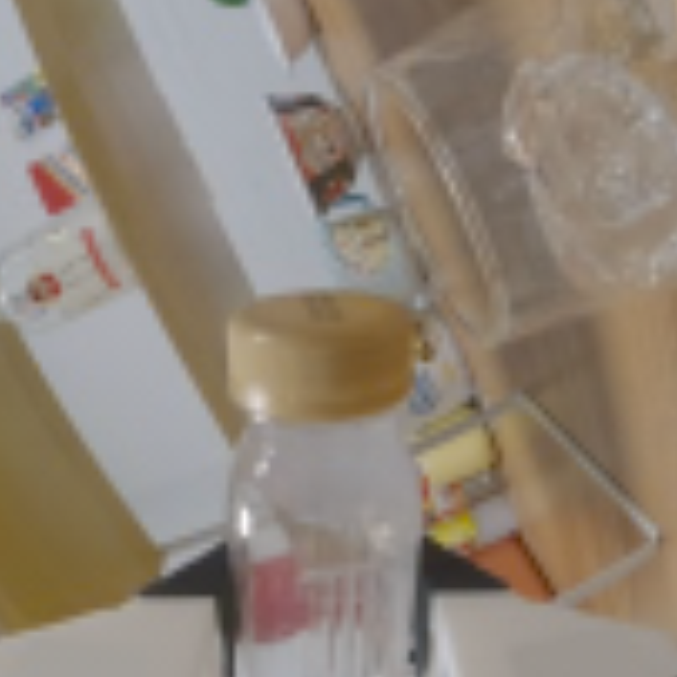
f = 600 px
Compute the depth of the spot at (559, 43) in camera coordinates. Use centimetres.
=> 8.7 cm.
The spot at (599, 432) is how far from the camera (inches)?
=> 12.0 in.
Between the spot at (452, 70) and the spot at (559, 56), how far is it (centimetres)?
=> 1.9 cm.
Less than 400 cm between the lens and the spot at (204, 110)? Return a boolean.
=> True
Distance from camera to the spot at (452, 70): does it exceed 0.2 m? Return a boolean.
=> False
